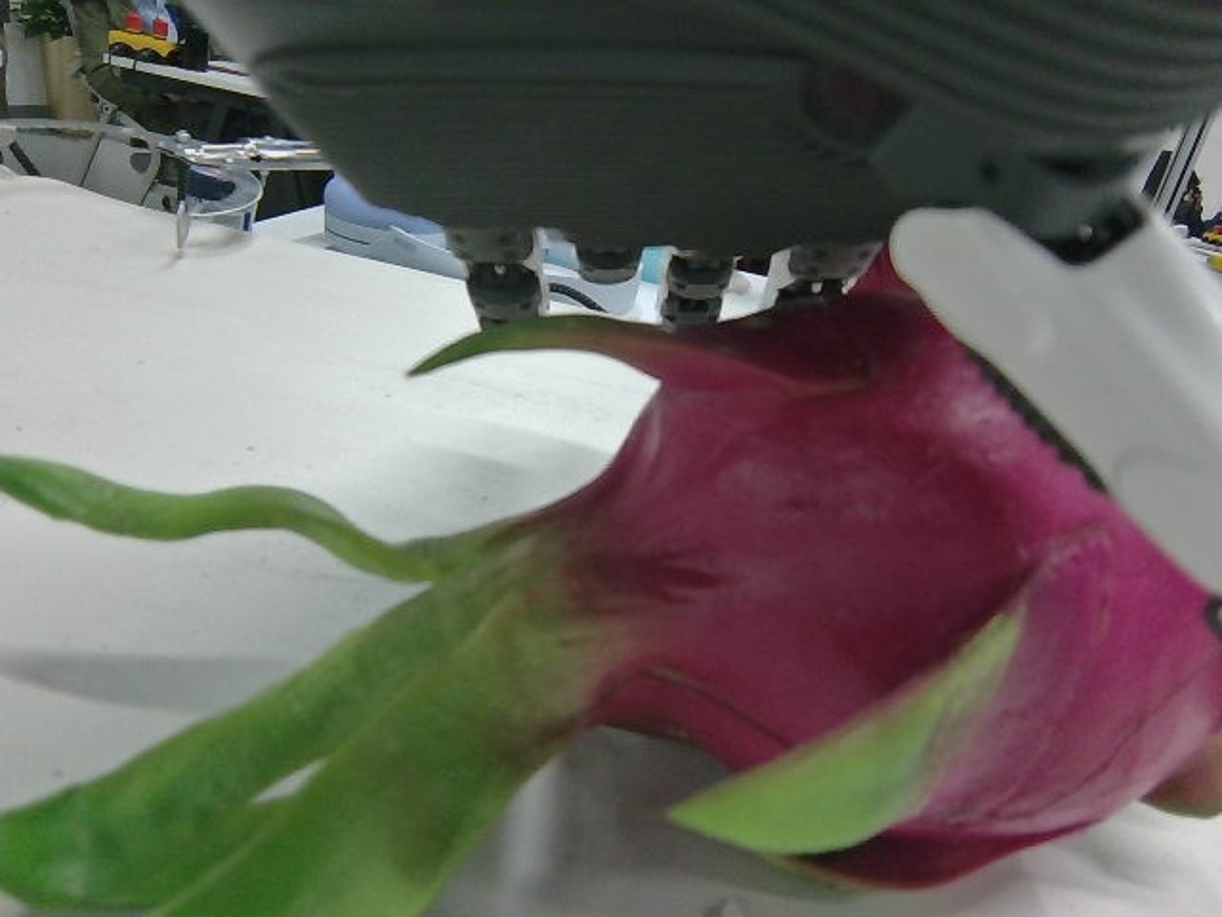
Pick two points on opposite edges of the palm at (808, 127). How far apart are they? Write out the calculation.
Real size ≈ 7.9 cm
Edges: (291, 127), (1182, 127)
Size in the image = 1182 - 291 = 891 px
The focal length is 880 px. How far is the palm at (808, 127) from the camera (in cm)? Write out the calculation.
Depth = focal length · real size / size in the image = 880 · 7.9 / 891 = 7.8 cm
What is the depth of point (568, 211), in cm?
9.5
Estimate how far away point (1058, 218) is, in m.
0.076
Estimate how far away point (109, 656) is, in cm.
17.7
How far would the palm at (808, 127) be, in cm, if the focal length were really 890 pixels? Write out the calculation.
Depth = focal length · real size / size in the image = 890 · 7.9 / 891 = 7.9 cm
